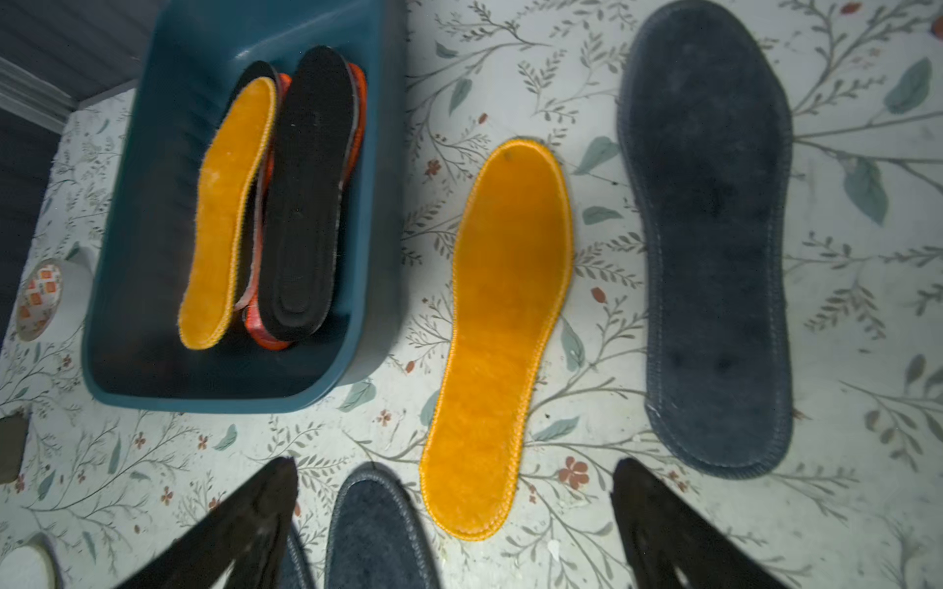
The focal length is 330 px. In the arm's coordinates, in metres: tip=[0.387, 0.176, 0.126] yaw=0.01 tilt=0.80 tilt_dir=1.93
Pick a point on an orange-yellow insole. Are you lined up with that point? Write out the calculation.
Orange-yellow insole: pixel (512, 264)
Where the gripper would land if it went straight down: (520, 432)
Gap right in the image: about 0.000 m
Gap up in the image: about 0.097 m
Image right, in the arm's axes = (cos(yaw), sin(yaw)) = (cos(0.01), sin(0.01)) = (1.000, 0.010)
Image up, in the arm's axes = (-sin(yaw), cos(yaw)) = (-0.010, 1.000)
Move = gap right * image right + gap up * image up = 0.000 * (1.000, 0.010) + 0.097 * (-0.010, 1.000) = (-0.001, 0.097) m
New position = tip + move = (0.387, 0.176) + (-0.001, 0.097) = (0.386, 0.273) m
Distance to move = sqrt((-0.001)^2 + 0.097^2) = 0.097 m
Lined up (within 0.02 m)? 0.097 >= 0.02, so no
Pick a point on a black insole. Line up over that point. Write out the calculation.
Black insole: pixel (316, 123)
Where the gripper would land if it went straight down: (520, 432)
Gap right in the image: about -0.156 m
Gap up in the image: about 0.221 m
Image right, in the arm's axes = (cos(yaw), sin(yaw)) = (cos(0.01), sin(0.01)) = (1.000, 0.010)
Image up, in the arm's axes = (-sin(yaw), cos(yaw)) = (-0.010, 1.000)
Move = gap right * image right + gap up * image up = -0.156 * (1.000, 0.010) + 0.221 * (-0.010, 1.000) = (-0.158, 0.219) m
New position = tip + move = (0.387, 0.176) + (-0.158, 0.219) = (0.229, 0.395) m
Distance to move = sqrt((-0.158)^2 + 0.219^2) = 0.270 m
Already lined up (within 0.02 m)? 0.270 >= 0.02, so no
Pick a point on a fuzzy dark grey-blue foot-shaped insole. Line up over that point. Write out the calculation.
Fuzzy dark grey-blue foot-shaped insole: pixel (705, 123)
Where the gripper would land if it went straight down: (520, 432)
Gap right in the image: about 0.117 m
Gap up in the image: about 0.165 m
Image right, in the arm's axes = (cos(yaw), sin(yaw)) = (cos(0.01), sin(0.01)) = (1.000, 0.010)
Image up, in the arm's axes = (-sin(yaw), cos(yaw)) = (-0.010, 1.000)
Move = gap right * image right + gap up * image up = 0.117 * (1.000, 0.010) + 0.165 * (-0.010, 1.000) = (0.115, 0.166) m
New position = tip + move = (0.387, 0.176) + (0.115, 0.166) = (0.502, 0.342) m
Distance to move = sqrt(0.115^2 + 0.166^2) = 0.202 m
Already lined up (within 0.02 m)? 0.202 >= 0.02, so no
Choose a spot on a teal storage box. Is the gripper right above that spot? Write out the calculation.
Teal storage box: pixel (211, 35)
Where the gripper would land if it went straight down: (520, 432)
Gap right in the image: about -0.283 m
Gap up in the image: about 0.335 m
Image right, in the arm's axes = (cos(yaw), sin(yaw)) = (cos(0.01), sin(0.01)) = (1.000, 0.010)
Image up, in the arm's axes = (-sin(yaw), cos(yaw)) = (-0.010, 1.000)
Move = gap right * image right + gap up * image up = -0.283 * (1.000, 0.010) + 0.335 * (-0.010, 1.000) = (-0.286, 0.332) m
New position = tip + move = (0.387, 0.176) + (-0.286, 0.332) = (0.101, 0.508) m
Distance to move = sqrt((-0.286)^2 + 0.332^2) = 0.438 m
Lined up (within 0.02 m)? 0.438 >= 0.02, so no
